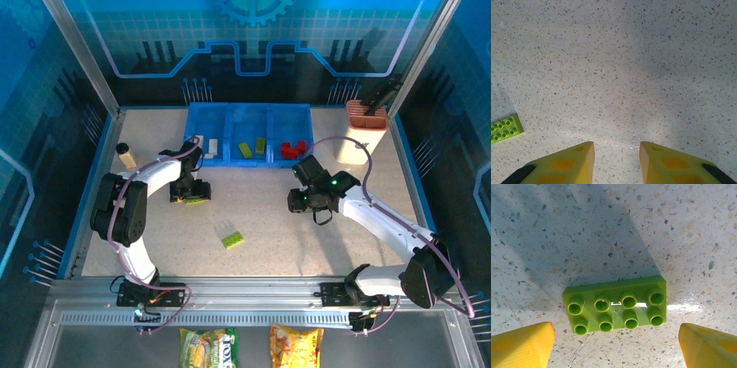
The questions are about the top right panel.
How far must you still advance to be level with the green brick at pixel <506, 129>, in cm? 12.1 cm
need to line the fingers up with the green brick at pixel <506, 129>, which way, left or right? left
